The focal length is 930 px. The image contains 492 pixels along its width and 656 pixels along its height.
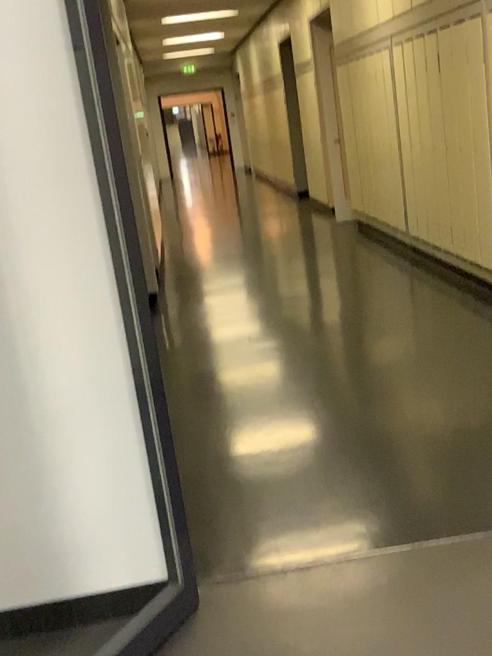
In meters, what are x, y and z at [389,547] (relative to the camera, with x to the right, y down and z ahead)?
(0.46, 0.71, 2.96)

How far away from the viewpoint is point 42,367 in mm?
2626

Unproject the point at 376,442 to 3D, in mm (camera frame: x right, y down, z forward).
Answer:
(559, 488, 3951)

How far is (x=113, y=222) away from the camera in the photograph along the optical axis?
2.53m

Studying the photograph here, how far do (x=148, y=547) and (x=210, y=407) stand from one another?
6.66ft

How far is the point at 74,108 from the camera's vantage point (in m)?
2.47

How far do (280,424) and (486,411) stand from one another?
960 millimetres

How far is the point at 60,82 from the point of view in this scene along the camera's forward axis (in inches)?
97.1

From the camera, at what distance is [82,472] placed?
2.70 meters

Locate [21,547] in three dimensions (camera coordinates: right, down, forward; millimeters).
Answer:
(-654, 640, 2732)

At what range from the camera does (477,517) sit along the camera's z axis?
308 cm

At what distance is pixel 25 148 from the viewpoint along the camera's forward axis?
250 cm

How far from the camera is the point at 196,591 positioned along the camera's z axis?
2.87 meters

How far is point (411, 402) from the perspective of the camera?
440 cm
